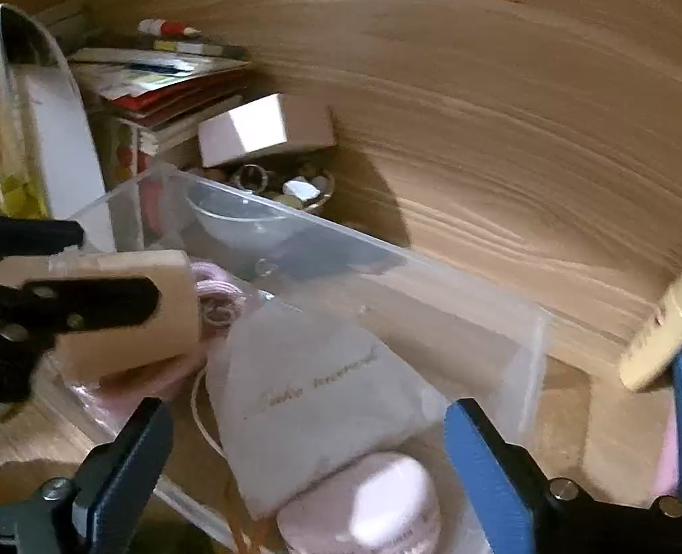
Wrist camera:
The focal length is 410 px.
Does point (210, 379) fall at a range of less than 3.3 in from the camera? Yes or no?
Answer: No.
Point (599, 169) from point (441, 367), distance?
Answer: 6.7 in.
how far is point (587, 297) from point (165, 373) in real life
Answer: 11.6 in.
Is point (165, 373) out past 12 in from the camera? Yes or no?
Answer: No.
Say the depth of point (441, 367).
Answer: 9.5 in.
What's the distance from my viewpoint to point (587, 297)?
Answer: 11.1 in.
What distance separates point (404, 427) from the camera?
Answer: 6.9 in.
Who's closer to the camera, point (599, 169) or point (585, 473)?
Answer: Point (585, 473).
